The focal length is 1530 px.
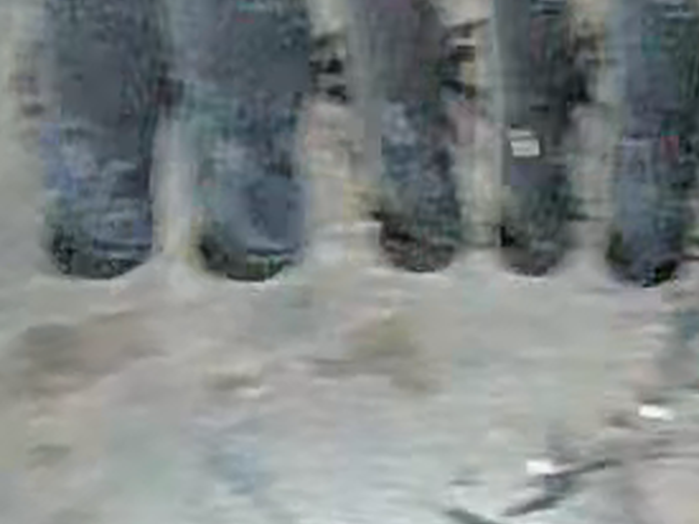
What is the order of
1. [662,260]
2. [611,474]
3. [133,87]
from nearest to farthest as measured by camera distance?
[611,474]
[662,260]
[133,87]

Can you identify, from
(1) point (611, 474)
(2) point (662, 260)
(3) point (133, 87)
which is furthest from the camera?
(3) point (133, 87)

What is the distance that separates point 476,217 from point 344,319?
0.096 meters

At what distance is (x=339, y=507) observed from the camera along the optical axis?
750 millimetres

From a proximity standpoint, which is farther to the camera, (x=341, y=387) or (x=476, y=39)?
(x=476, y=39)

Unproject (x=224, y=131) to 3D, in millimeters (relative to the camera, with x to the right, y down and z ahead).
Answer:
(-72, -76, 890)

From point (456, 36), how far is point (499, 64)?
31 mm

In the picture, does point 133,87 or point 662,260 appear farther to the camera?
point 133,87

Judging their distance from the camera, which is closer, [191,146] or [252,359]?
[252,359]

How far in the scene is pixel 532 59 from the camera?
889 millimetres

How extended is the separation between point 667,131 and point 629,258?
80mm

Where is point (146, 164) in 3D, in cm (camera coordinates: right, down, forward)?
(-11.7, -5.6, 88.9)

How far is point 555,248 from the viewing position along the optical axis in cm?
83.5

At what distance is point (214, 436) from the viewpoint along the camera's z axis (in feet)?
2.552

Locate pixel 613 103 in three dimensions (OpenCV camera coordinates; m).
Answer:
(0.151, -0.091, 0.869)

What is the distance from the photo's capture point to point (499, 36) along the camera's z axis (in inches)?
35.01

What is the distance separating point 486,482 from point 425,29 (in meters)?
0.289

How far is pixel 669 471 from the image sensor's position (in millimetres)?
751

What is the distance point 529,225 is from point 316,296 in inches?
4.89

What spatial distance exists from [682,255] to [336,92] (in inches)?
8.74

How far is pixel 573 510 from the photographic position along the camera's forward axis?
743mm

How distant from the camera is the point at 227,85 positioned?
0.907 m

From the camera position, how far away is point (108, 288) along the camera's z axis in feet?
2.773
